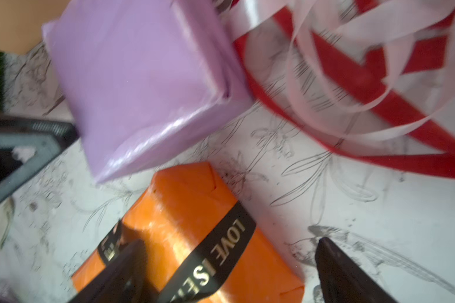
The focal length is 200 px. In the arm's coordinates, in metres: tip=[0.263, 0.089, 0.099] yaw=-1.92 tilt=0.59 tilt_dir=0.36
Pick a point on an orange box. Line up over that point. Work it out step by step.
Orange box: pixel (186, 205)
Where the gripper would land: (271, 195)
Offset right in the picture ≈ -0.045 m
Offset up in the picture ≈ 0.006 m, ignoring height (the point only appears below the landing spot because of the viewpoint)
Picture right, in the arm's axes = (cos(yaw), sin(yaw)) = (cos(-1.92), sin(-1.92)) = (-0.342, -0.940)
Picture up, in the arm's axes = (-sin(yaw), cos(yaw)) = (0.940, -0.342)
Move = offset right × picture right + offset up × picture up = -0.045 × (-0.342, -0.940) + 0.006 × (0.940, -0.342) = (0.021, 0.040) m
Target = tip + move = (0.263, 0.089) + (0.021, 0.040) = (0.284, 0.129) m
Distance to move = √(0.021² + 0.040²) = 0.045 m
Lined up before moving (within 0.02 m)? 0.045 ≥ 0.02, so no
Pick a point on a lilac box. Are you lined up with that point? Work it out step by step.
Lilac box: pixel (145, 62)
Where the gripper would land: (271, 195)
Offset right in the picture ≈ -0.065 m
Offset up in the picture ≈ 0.096 m
Picture right, in the arm's axes = (cos(yaw), sin(yaw)) = (cos(-1.92), sin(-1.92)) = (-0.342, -0.940)
Picture up, in the arm's axes = (-sin(yaw), cos(yaw)) = (0.940, -0.342)
Move = offset right × picture right + offset up × picture up = -0.065 × (-0.342, -0.940) + 0.096 × (0.940, -0.342) = (0.112, 0.028) m
Target = tip + move = (0.263, 0.089) + (0.112, 0.028) = (0.375, 0.117) m
Distance to move = √(0.112² + 0.028²) = 0.115 m
Lined up (within 0.02 m)? 0.115 ≥ 0.02, so no
